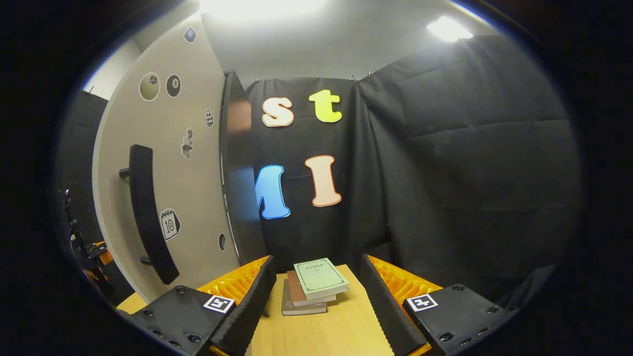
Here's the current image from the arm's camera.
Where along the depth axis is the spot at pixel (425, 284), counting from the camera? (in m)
0.078 metres

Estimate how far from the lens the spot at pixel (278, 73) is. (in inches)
39.9 inches

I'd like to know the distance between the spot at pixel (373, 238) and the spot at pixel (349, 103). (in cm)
96.9 centimetres

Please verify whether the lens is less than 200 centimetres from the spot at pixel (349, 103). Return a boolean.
True

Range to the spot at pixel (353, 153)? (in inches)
39.2 inches

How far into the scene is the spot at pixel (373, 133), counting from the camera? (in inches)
37.6 inches

